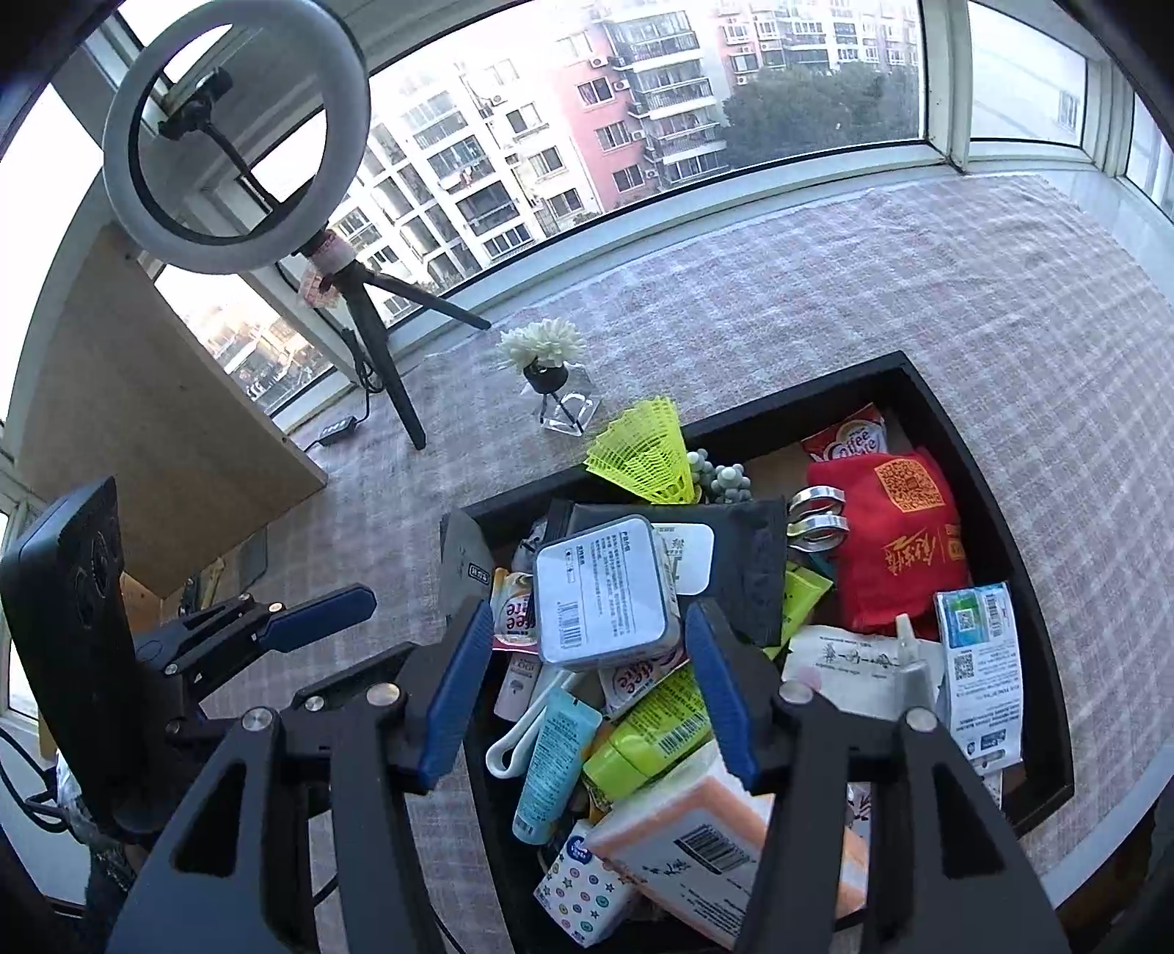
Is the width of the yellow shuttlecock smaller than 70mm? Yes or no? Yes.
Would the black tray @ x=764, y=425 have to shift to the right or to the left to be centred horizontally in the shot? left
